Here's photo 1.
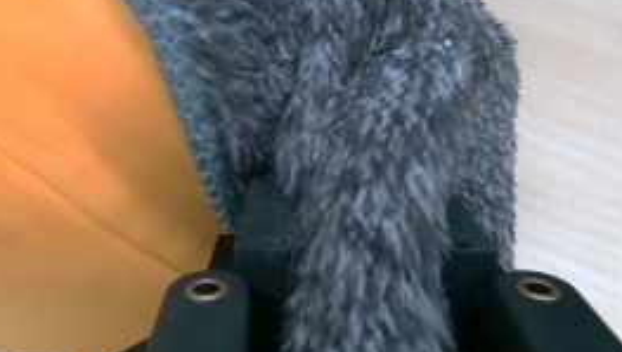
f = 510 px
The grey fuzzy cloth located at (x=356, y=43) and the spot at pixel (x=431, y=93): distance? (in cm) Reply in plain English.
A straight line from the grey fuzzy cloth located at (x=356, y=43) to the spot at pixel (x=431, y=93) would be 1.8 cm long.
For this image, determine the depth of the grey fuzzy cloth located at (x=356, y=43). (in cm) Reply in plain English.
The grey fuzzy cloth located at (x=356, y=43) is at a depth of 9.2 cm.
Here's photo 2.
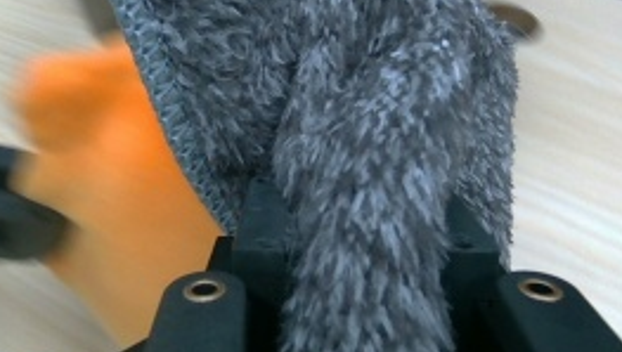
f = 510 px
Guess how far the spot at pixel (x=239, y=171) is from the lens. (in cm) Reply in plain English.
In camera coordinates, the spot at pixel (x=239, y=171) has a depth of 10.0 cm.
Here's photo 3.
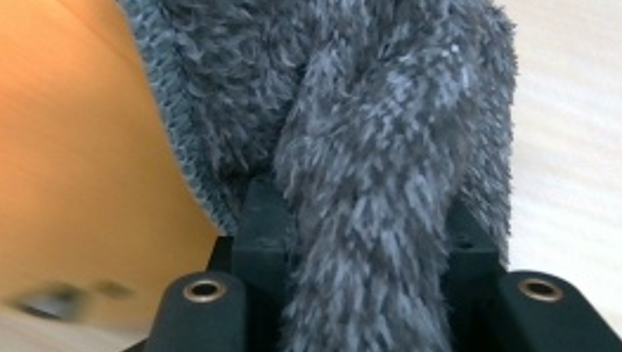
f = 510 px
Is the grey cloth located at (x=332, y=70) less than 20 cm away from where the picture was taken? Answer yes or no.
Yes
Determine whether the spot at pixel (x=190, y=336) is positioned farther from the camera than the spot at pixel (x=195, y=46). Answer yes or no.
No
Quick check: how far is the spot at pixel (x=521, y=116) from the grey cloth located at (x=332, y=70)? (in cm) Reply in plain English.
From the spot at pixel (x=521, y=116) to the grey cloth located at (x=332, y=70) it is 16.9 cm.
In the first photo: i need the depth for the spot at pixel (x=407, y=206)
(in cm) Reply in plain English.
The camera is separated from the spot at pixel (x=407, y=206) by 7.5 cm.
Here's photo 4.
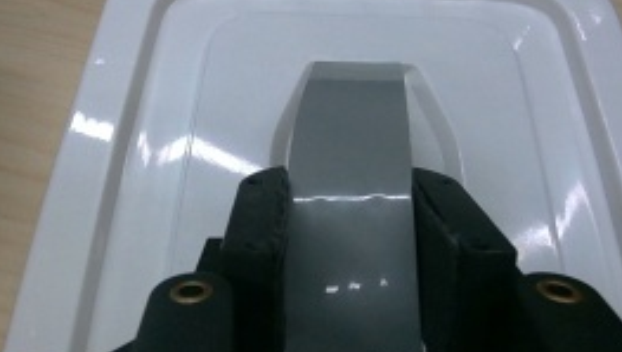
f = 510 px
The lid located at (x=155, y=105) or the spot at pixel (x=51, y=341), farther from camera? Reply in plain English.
Of the lid located at (x=155, y=105) and the spot at pixel (x=51, y=341), the camera is farther from the lid located at (x=155, y=105).
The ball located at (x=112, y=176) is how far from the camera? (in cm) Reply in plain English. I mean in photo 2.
The scene depth at the ball located at (x=112, y=176) is 13.2 cm.
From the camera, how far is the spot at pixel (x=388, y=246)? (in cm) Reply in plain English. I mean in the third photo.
The spot at pixel (x=388, y=246) sits 7.2 cm from the camera.
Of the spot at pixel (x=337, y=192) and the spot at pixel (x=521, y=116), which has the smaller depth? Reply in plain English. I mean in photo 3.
Of the spot at pixel (x=337, y=192) and the spot at pixel (x=521, y=116), the one in front from the camera's view is the spot at pixel (x=337, y=192).
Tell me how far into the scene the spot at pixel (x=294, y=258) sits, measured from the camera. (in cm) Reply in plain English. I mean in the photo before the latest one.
The spot at pixel (x=294, y=258) appears at a camera distance of 7.8 cm.
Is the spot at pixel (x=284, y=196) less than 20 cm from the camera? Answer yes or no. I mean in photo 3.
Yes
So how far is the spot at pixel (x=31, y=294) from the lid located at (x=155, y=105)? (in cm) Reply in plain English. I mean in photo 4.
The real-world distance between the spot at pixel (x=31, y=294) and the lid located at (x=155, y=105) is approximately 7.8 cm.
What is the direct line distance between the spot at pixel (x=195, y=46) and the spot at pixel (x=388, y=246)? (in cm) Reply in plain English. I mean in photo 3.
Measured point to point, the spot at pixel (x=195, y=46) and the spot at pixel (x=388, y=246) are 4.7 cm apart.
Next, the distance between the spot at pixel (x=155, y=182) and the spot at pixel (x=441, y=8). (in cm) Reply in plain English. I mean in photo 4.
Going straight from the spot at pixel (x=155, y=182) to the spot at pixel (x=441, y=8) covers 11.7 cm.
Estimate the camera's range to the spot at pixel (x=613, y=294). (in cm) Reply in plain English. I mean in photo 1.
The distance between the lens and the spot at pixel (x=613, y=294) is 20.3 cm.
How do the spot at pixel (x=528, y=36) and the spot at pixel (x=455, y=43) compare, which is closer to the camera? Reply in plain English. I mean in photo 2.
Looking at the spot at pixel (x=528, y=36) and the spot at pixel (x=455, y=43), what sits nearer the lens is the spot at pixel (x=455, y=43).
